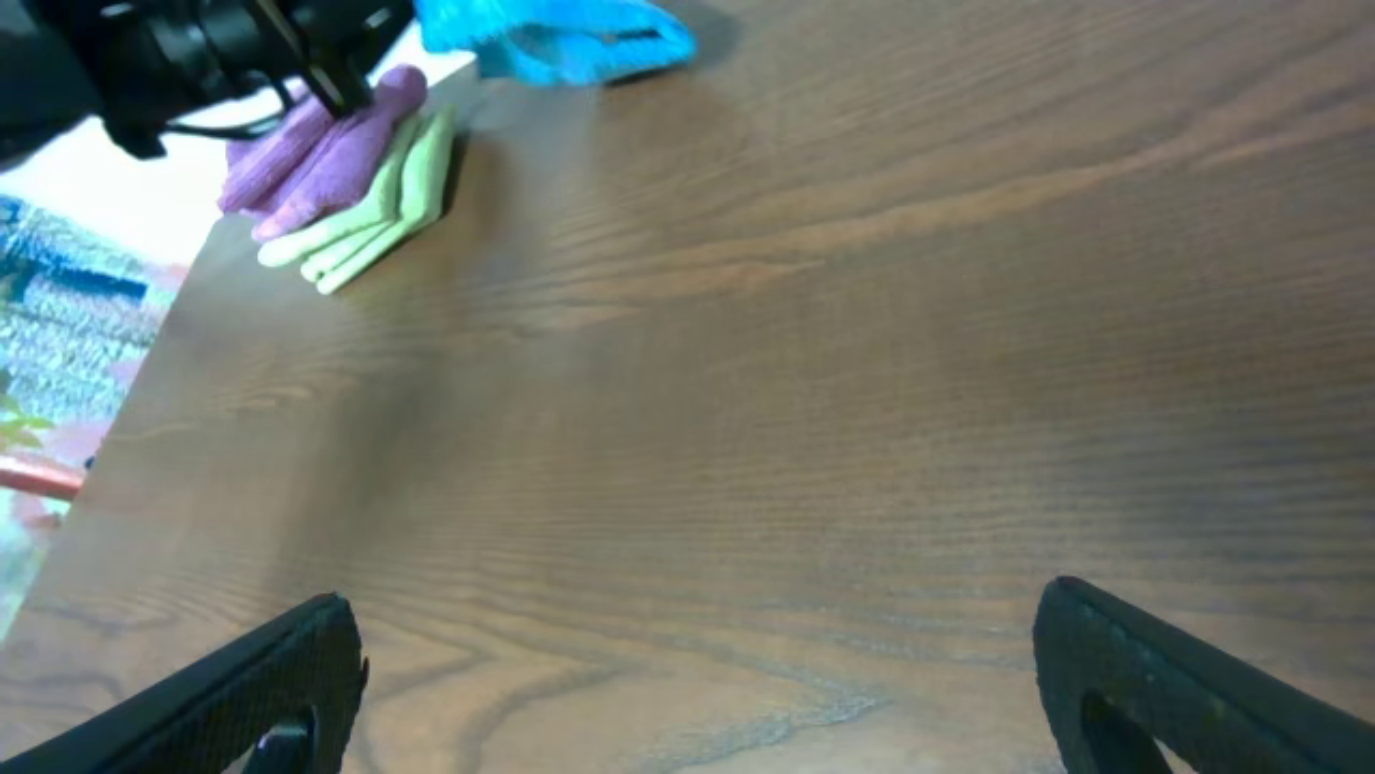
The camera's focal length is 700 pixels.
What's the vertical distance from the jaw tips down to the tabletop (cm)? The tips are 15.7cm up.
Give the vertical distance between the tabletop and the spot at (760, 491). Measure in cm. Its height is 0.0cm.
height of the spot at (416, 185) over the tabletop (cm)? Its height is 2.6cm.
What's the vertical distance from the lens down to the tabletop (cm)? The camera is at 24.0cm.
